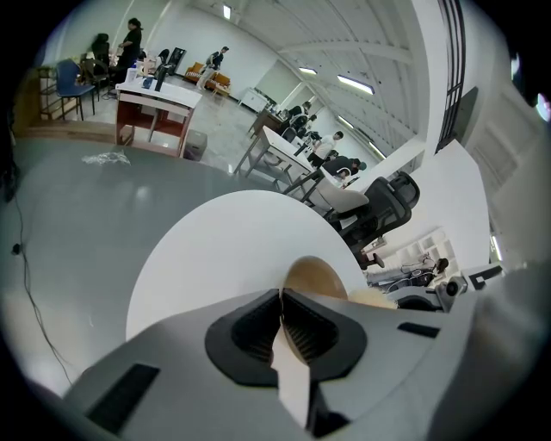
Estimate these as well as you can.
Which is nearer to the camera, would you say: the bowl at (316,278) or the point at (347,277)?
The bowl at (316,278)
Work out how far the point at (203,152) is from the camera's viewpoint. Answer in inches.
54.0in
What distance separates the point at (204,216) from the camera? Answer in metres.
0.151m
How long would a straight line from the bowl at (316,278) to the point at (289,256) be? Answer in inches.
2.8in
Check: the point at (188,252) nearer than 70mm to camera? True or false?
False
